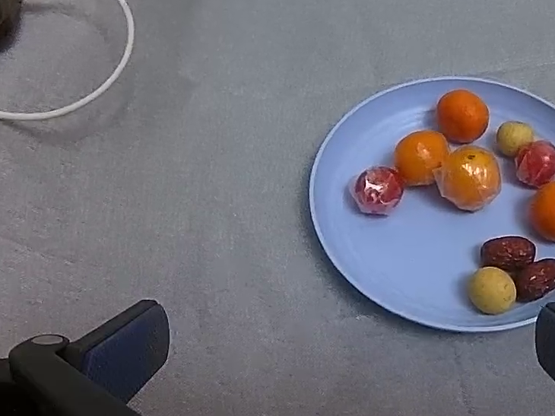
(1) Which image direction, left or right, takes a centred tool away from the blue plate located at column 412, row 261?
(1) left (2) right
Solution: (1) left
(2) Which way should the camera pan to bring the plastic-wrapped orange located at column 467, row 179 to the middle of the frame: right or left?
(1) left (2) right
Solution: (2) right
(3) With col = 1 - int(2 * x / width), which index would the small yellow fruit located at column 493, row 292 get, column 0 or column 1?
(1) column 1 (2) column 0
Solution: (2) column 0
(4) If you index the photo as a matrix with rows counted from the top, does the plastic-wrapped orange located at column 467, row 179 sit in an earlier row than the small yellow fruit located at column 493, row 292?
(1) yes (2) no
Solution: (1) yes
